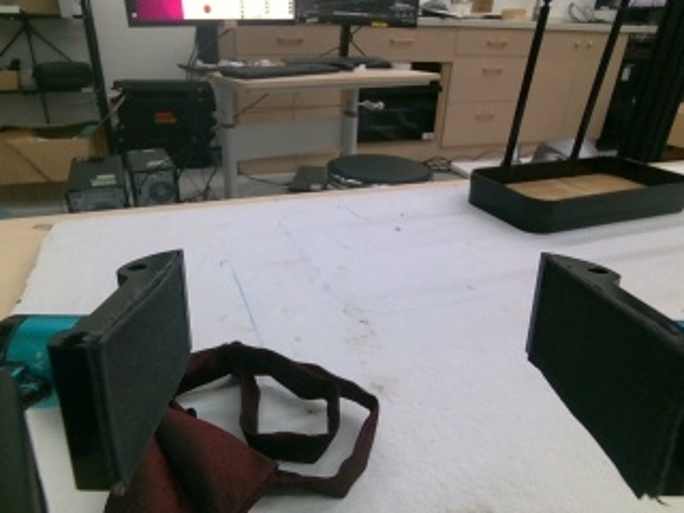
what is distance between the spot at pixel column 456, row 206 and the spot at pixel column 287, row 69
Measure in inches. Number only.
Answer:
49.6
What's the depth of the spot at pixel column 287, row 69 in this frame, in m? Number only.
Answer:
1.534
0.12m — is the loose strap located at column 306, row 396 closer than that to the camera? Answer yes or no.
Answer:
no
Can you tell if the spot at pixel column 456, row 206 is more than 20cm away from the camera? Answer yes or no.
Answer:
yes
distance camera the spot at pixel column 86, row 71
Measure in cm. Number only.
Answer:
243.0
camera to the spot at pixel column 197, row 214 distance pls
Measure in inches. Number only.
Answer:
15.9
